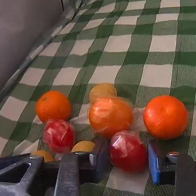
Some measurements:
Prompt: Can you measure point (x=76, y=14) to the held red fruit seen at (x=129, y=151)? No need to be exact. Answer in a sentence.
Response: Point (x=76, y=14) and the held red fruit seen at (x=129, y=151) are 13 inches apart.

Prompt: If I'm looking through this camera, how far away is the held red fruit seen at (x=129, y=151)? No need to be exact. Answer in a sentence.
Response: The distance from the camera to the held red fruit seen at (x=129, y=151) comes out to 5 inches.

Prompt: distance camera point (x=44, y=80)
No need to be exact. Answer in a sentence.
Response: From where the picture was taken, point (x=44, y=80) is about 11 inches away.

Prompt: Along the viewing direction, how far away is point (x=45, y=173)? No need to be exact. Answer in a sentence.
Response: Point (x=45, y=173) is at a depth of 3 inches.

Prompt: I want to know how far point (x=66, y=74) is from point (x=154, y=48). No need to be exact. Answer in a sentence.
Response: From point (x=66, y=74) to point (x=154, y=48) it is 5 inches.

